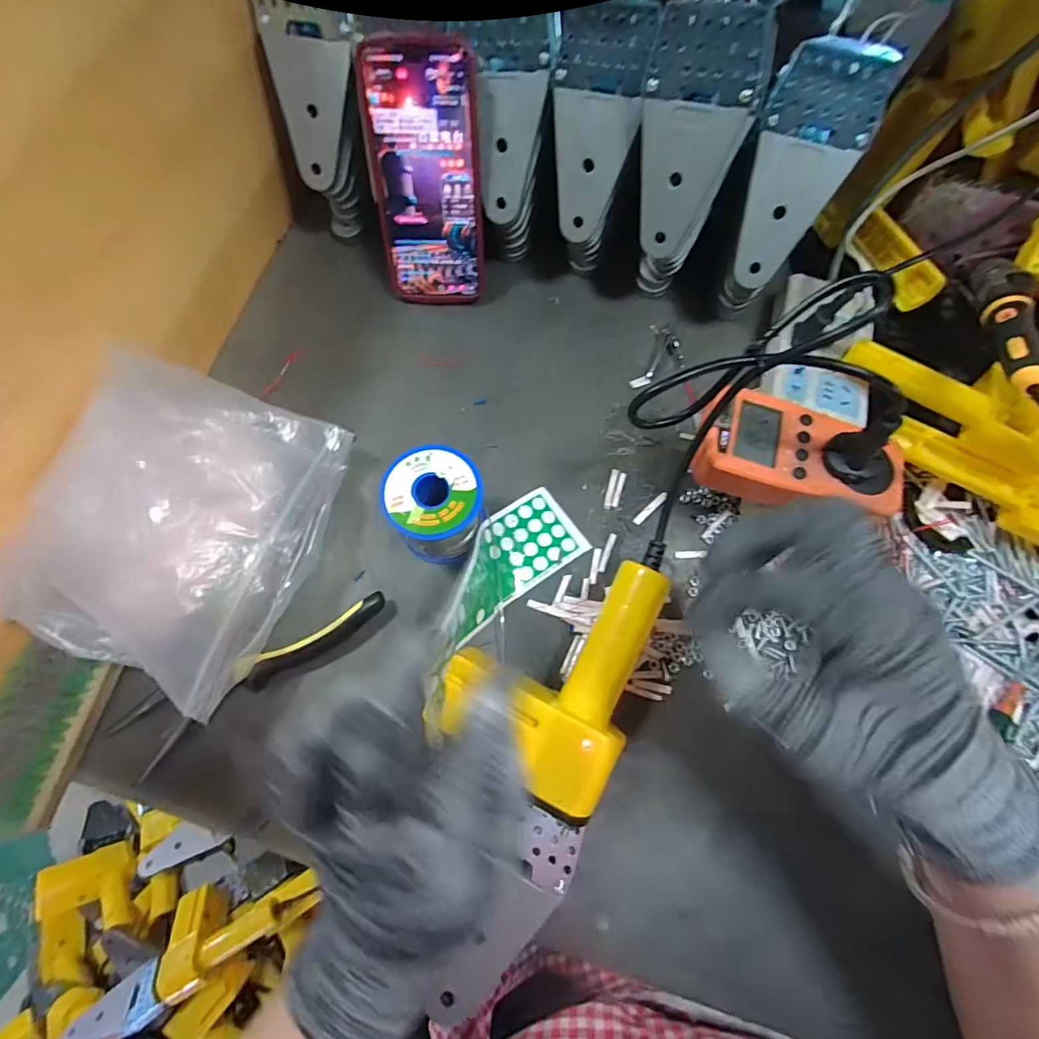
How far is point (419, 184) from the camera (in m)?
0.38
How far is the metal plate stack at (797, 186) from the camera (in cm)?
37.0
